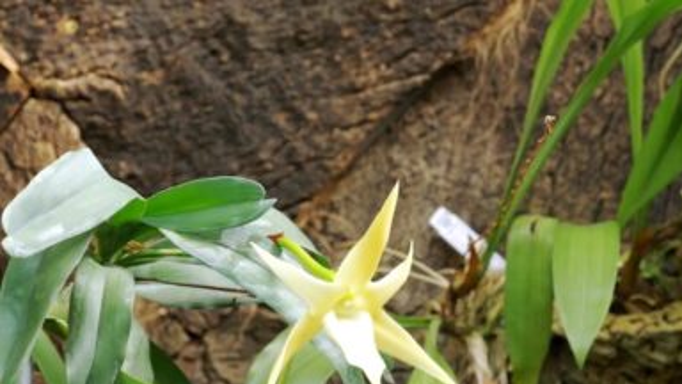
(1) Estimate depth: the white plant tag near (460, 237). Reply in plain English.
Solution: I'd estimate 1.59 m.
(2) What is the direct line distance between the white plant tag near (460, 237) and the spot at (219, 41)? Reply in plain English.
Solution: Approximately 0.24 m.
(3) How far away does the spot at (277, 29) sit from the point where this was shot? Reply in plain English.
Solution: I'd say 1.60 m.
(4) Judge whether the spot at (672, 50) lies more than 3.6 m away from the camera. Reply YES or NO.
Solution: NO.
(5) From the camera, how far is the spot at (219, 41)? Reply in plain English.
Solution: Looks like 1.59 m.
